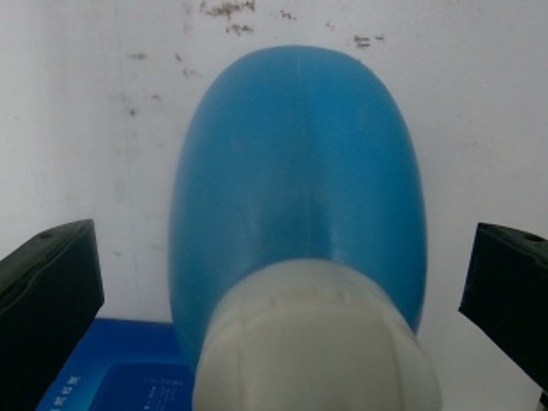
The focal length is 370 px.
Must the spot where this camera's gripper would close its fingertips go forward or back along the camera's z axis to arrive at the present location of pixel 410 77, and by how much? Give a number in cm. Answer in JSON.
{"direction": "forward", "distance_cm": 10.3}

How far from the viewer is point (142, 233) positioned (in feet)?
0.784

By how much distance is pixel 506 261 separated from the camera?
83 mm

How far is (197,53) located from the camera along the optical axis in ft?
0.682

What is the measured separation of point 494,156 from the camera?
0.232m

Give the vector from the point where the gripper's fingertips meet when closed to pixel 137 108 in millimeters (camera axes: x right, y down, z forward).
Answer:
(-81, -65, 101)

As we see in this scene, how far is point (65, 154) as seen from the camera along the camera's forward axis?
0.222 meters

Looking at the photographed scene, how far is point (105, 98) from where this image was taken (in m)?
0.213

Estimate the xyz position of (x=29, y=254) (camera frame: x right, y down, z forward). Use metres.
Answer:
(-0.050, 0.010, 0.072)

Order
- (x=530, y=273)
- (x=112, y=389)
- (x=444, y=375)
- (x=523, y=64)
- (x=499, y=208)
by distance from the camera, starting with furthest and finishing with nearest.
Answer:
(x=444, y=375), (x=499, y=208), (x=523, y=64), (x=112, y=389), (x=530, y=273)

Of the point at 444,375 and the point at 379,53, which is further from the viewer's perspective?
the point at 444,375

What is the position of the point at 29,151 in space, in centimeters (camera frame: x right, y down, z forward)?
(-15.3, -3.4, 22.1)

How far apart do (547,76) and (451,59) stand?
0.055 meters

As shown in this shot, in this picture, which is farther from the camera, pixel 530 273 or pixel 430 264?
pixel 430 264

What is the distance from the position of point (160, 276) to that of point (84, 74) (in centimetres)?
13.6

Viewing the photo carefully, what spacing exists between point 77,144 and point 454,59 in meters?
0.226

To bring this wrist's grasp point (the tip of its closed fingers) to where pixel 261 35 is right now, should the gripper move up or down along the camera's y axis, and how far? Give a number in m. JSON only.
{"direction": "up", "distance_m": 0.102}

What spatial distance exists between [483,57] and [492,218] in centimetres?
9.7

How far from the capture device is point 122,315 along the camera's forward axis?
0.843 ft

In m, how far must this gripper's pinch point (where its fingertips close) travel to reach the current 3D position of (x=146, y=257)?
0.158

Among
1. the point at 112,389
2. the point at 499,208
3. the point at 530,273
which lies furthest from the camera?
the point at 499,208

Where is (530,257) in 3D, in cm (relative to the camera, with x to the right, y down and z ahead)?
(5.0, 1.0, 7.7)

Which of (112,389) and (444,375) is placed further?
(444,375)

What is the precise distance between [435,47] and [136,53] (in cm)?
16.8

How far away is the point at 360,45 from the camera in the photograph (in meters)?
0.210

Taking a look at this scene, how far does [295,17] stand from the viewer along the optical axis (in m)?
0.205
